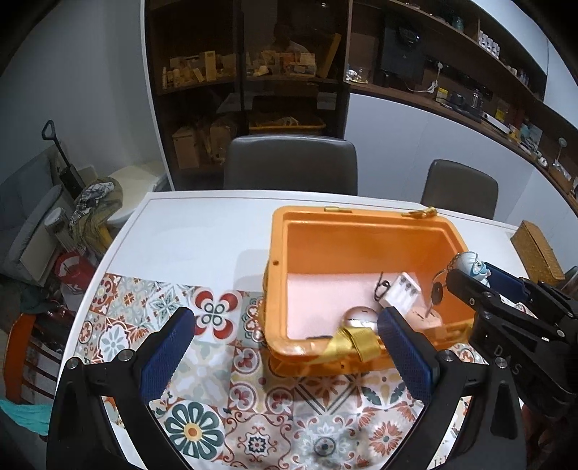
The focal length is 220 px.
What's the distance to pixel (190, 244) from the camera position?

44.6 centimetres.

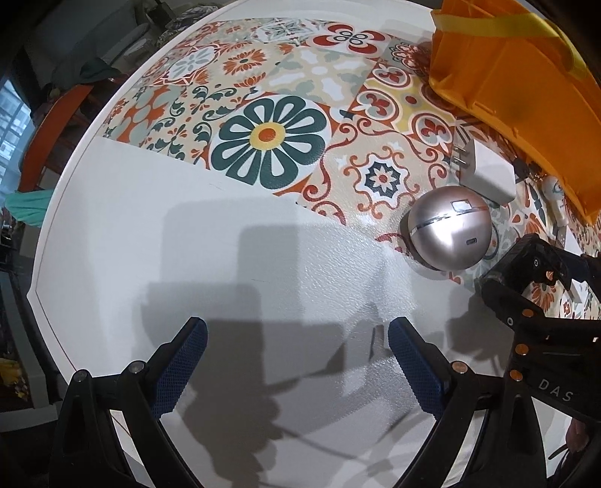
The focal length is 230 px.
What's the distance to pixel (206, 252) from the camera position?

15.1 centimetres.

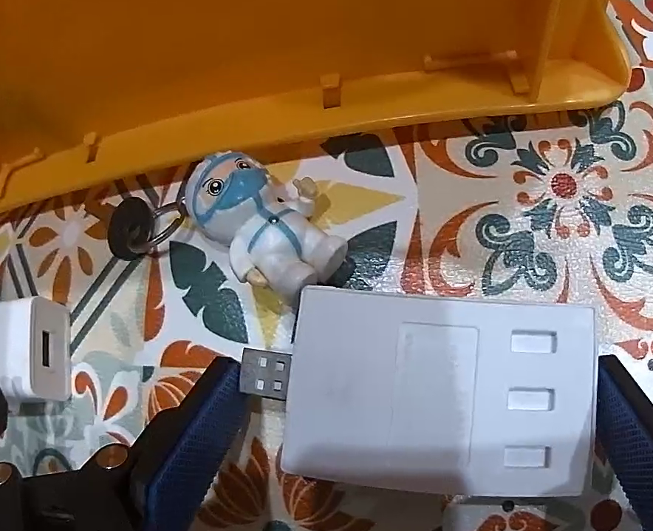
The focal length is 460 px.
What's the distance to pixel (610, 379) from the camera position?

8.9 centimetres.

